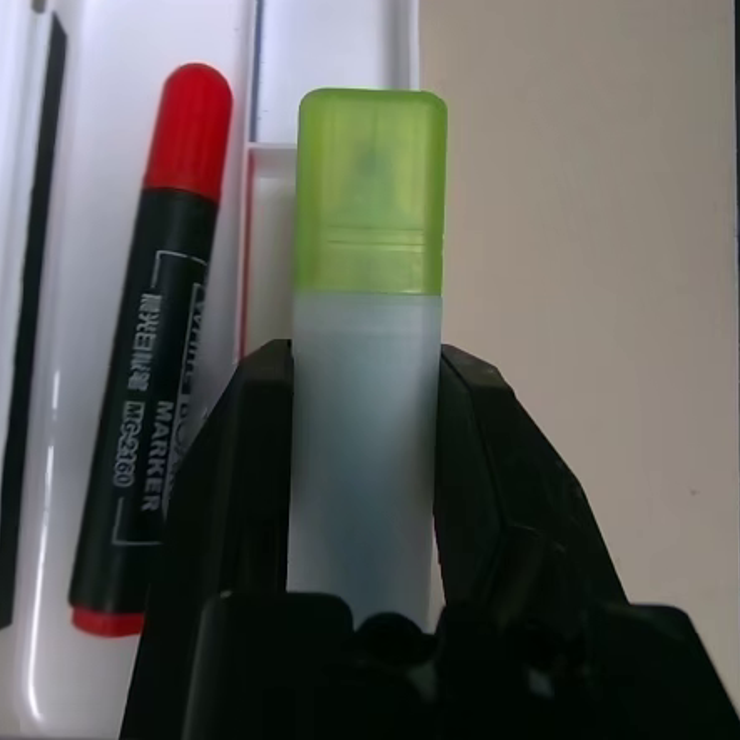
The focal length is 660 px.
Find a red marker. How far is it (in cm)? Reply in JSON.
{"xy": [159, 321], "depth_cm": 13.9}
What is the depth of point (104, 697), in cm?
13.7
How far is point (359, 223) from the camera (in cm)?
10.6
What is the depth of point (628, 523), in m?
0.145
